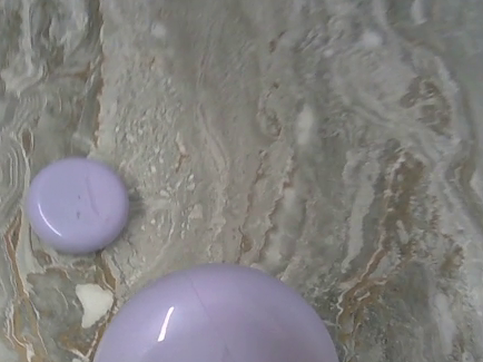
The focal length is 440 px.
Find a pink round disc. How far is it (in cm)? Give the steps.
Position in the image: (77, 199)
Edge pixels: (26, 205), (128, 205)
Apparent size = 128 - 26 = 102 px
True size ~ 4.8 cm
Distance from the camera = focal length * true size / apparent size = 440 * 4.8 / 102 = 20.7 cm
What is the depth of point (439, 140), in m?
0.33
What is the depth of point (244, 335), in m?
0.08
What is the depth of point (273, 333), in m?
0.08
